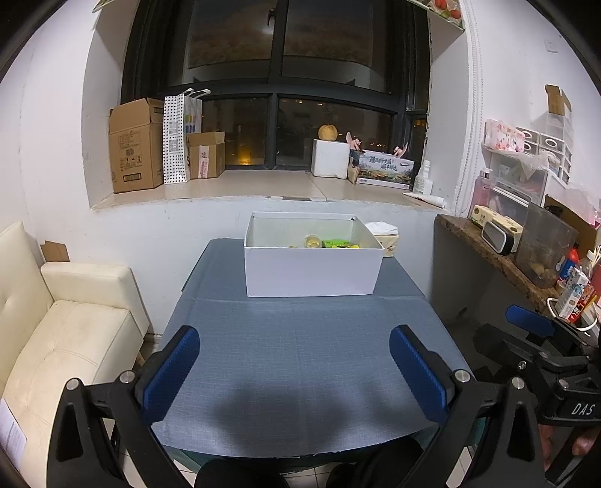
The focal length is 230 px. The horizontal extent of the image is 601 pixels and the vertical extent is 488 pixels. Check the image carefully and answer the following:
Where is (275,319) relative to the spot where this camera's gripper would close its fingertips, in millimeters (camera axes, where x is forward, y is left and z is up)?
(304, 39, -80)

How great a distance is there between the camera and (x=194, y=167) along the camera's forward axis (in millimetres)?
903

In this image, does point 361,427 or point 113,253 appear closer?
point 361,427

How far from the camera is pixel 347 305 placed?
482mm

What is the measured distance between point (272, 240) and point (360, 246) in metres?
0.240

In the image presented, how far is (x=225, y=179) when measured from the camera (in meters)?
0.922

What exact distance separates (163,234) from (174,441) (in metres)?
0.680

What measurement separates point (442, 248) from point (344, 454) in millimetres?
929

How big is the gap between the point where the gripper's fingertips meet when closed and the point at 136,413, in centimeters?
9.8

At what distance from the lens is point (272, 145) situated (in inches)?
43.46

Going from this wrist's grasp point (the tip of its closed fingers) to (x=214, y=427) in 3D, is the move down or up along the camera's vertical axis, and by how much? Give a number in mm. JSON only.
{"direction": "down", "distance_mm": 192}

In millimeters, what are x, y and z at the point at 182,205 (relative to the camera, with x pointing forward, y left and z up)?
(676, 370, 178)

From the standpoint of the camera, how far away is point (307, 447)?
22.8 centimetres

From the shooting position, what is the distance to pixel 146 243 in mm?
721

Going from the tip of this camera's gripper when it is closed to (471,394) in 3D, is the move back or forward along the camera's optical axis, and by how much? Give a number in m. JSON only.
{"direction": "back", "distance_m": 0.078}

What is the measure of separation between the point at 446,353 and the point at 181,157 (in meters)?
1.100

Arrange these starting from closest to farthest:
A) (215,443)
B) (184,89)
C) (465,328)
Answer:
(215,443)
(184,89)
(465,328)

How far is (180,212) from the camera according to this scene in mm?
685

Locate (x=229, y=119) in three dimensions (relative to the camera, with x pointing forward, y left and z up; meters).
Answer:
(1.024, 0.354, 0.741)

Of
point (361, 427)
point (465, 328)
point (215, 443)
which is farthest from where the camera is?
point (465, 328)

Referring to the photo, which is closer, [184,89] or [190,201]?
[190,201]

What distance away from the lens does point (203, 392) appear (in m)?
0.283

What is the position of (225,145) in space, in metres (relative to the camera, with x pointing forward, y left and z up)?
(1.048, 0.366, 0.590)

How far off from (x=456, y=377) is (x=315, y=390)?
0.947ft

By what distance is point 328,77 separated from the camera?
939mm

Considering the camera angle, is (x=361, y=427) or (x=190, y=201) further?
(x=190, y=201)

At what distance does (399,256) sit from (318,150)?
59.7 cm
